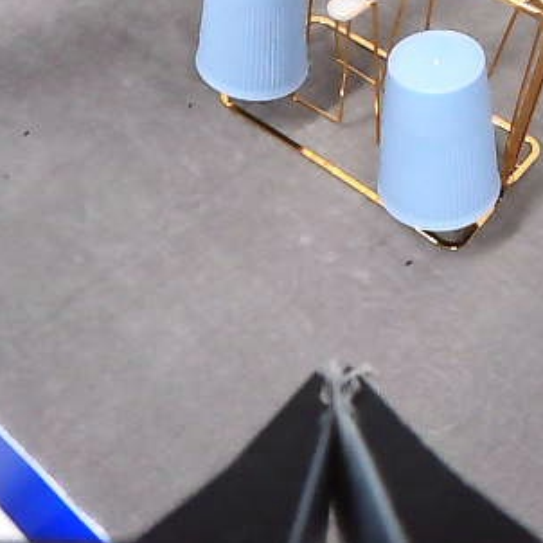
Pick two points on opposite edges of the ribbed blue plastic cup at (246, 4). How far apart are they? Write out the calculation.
Actual span ≈ 6.5 cm
Endpoints: (204, 4), (304, 4)
Apparent span = 304 − 204 = 100 px
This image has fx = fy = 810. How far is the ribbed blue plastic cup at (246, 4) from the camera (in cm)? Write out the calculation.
Depth = focal length × actual span ÷ apparent span = 810 × 6.5 ÷ 100 = 52.6 cm
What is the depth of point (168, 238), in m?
0.556
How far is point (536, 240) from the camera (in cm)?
57.2
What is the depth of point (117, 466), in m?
0.468
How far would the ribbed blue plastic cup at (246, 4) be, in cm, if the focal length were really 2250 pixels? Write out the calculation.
Depth = focal length × actual span ÷ apparent span = 2250 × 6.5 ÷ 100 = 146.2 cm
